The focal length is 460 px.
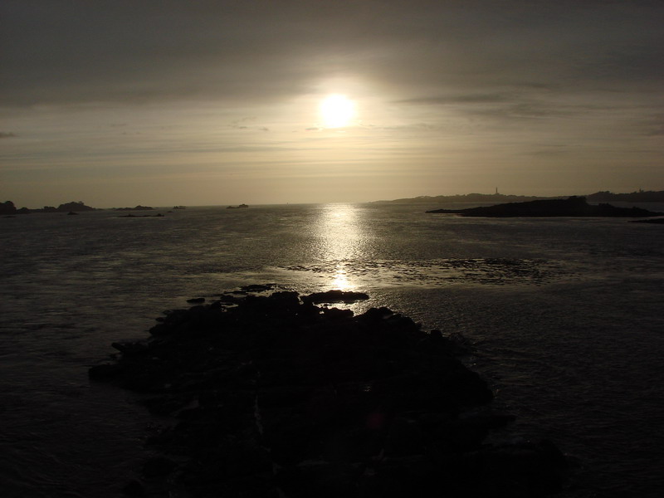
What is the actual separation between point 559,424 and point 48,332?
25.9 m

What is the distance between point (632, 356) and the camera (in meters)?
20.7

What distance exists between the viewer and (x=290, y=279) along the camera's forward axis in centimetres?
4466

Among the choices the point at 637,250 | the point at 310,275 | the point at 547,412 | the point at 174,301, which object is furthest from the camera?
the point at 637,250

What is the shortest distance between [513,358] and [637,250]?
175 feet

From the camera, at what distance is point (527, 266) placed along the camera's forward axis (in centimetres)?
4962

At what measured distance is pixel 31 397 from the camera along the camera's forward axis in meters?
17.4

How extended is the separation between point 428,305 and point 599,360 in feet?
42.5

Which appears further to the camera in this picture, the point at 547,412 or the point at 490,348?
the point at 490,348

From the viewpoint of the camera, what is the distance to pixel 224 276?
152 ft

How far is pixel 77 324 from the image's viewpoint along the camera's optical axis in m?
27.7

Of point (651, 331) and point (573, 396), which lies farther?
point (651, 331)

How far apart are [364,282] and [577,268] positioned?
75.9 feet

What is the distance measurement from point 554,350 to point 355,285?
21.2m

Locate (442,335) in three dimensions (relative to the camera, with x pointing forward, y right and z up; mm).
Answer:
(24438, 5840, -4571)

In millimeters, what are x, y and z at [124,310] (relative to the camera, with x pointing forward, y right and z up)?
(31594, -14111, -4157)

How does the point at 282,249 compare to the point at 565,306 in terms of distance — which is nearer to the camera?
the point at 565,306

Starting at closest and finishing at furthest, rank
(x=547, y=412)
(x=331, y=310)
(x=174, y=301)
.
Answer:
(x=547, y=412), (x=331, y=310), (x=174, y=301)

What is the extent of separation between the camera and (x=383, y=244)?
79.2 metres

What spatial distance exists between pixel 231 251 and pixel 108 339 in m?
45.8

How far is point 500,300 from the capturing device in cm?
3294

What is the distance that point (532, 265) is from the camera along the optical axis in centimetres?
5084

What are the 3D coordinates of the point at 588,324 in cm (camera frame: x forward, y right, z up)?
(2616, 1449, -428)
